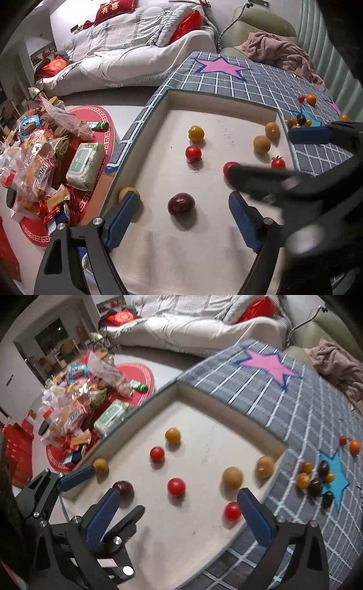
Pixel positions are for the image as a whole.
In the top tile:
In this image, which is closer: the shallow cream tray at (x=204, y=238) or the yellow tomato at (x=195, y=133)?
shallow cream tray
Give me the width of the yellow tomato at (x=195, y=133), please. Measure in centimeters.
2.2
Compute the depth of the round red table at (x=99, y=114) in camera coordinates. Measure in centimeters.
56.4
From this photo, how wide is the dark plum at (x=180, y=203)? Measure in centimeters.
2.7
